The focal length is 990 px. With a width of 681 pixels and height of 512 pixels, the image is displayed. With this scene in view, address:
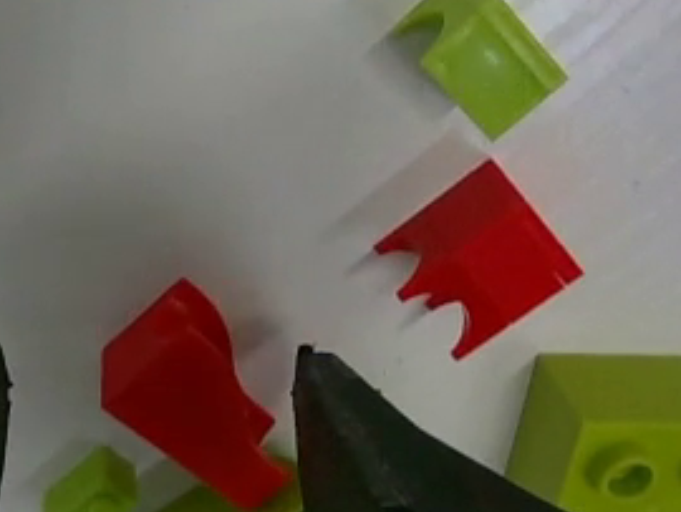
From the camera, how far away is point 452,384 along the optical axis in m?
0.173

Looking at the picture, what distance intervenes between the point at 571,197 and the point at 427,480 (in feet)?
0.253

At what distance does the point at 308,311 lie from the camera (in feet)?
0.528

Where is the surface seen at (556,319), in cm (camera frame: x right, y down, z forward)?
(3.5, 1.0, 17.1)

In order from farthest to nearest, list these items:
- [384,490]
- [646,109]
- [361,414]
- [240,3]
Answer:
1. [646,109]
2. [240,3]
3. [361,414]
4. [384,490]

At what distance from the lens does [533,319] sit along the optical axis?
0.558ft

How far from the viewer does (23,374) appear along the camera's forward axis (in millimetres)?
156

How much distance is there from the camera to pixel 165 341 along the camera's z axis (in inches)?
5.66

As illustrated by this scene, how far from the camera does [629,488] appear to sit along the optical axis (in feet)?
0.537

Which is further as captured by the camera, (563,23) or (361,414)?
(563,23)

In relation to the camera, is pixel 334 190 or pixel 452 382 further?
pixel 452 382

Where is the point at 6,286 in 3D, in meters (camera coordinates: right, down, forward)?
(-0.052, 0.005, 0.148)

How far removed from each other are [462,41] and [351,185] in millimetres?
31

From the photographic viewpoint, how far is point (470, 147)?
0.152 meters

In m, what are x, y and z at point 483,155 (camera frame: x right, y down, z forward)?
(0.021, -0.015, 0.153)

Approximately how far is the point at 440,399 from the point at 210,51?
2.91 inches

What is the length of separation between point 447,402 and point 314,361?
1.80 inches

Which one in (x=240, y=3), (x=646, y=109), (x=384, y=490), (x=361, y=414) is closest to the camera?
(x=384, y=490)

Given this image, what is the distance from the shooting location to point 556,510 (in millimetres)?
88

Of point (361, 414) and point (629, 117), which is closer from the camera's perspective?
point (361, 414)

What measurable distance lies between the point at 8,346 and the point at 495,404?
8.4cm

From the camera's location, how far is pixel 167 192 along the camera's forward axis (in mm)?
146

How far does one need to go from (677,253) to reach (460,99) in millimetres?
57
